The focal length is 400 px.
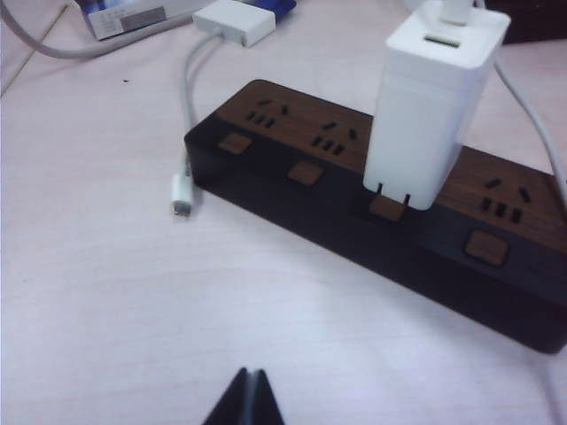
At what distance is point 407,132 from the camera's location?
5.99 inches

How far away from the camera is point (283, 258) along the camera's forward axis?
0.197 metres

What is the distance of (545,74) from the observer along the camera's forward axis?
0.295m

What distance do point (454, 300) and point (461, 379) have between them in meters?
0.031

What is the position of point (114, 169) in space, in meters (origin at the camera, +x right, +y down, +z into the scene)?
(-0.106, -0.027, 0.243)

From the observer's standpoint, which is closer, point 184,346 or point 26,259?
point 184,346

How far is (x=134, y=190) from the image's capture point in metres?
0.232

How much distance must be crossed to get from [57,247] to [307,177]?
5.23 inches

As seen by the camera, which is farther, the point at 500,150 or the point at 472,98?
the point at 500,150

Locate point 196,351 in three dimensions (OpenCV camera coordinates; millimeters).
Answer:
(-40, 58, 169)

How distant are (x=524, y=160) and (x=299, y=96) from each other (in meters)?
0.138

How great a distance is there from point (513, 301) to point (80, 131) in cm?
26.7

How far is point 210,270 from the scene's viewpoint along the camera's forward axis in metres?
0.194

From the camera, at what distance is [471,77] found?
128mm

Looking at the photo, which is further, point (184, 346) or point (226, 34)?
point (226, 34)

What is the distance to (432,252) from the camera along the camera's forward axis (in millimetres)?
163

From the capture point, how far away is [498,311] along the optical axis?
0.531 ft
